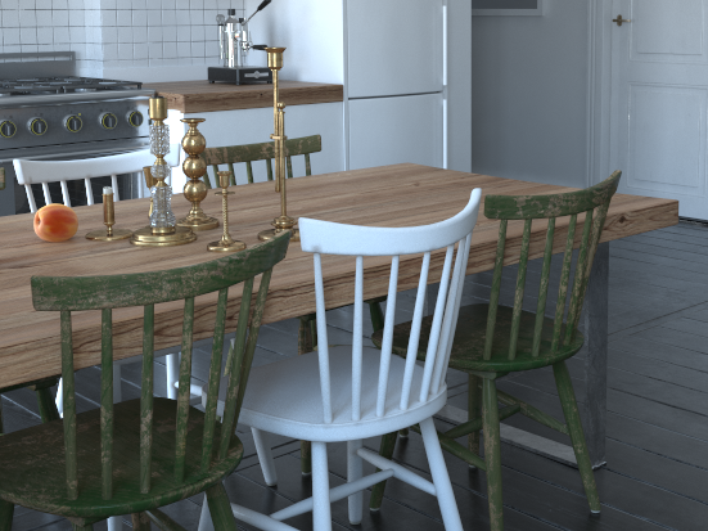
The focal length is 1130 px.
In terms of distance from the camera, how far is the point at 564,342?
256cm

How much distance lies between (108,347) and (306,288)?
1.41 feet

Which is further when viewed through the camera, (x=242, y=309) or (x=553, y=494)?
(x=553, y=494)

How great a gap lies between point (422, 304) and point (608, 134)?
4.74m

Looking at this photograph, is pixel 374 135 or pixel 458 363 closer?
pixel 458 363

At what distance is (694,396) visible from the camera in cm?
350

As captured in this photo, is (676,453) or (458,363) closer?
(458,363)

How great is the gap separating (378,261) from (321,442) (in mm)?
357

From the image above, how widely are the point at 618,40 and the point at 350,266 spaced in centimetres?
471

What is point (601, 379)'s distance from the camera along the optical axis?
2959mm

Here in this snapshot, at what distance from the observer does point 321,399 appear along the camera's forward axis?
6.99ft

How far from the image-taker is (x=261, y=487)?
2.96m

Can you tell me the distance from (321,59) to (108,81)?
0.91 m

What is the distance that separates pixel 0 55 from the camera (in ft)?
15.4

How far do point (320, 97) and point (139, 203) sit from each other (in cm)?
195

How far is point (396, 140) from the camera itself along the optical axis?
5.01 metres

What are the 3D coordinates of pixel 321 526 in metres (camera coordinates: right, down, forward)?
(-0.06, 0.48, 2.18)

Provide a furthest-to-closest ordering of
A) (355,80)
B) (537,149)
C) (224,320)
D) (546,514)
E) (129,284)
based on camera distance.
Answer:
(537,149) → (355,80) → (546,514) → (224,320) → (129,284)

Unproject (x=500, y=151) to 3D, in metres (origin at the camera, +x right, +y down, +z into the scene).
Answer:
(0.94, -0.74, 7.20)

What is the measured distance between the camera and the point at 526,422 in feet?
10.9

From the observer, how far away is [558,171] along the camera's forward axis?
6862mm

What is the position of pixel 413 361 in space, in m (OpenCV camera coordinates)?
(0.11, 0.18, 2.16)

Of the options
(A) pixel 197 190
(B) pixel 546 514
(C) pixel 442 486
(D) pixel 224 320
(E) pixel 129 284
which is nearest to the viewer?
(E) pixel 129 284
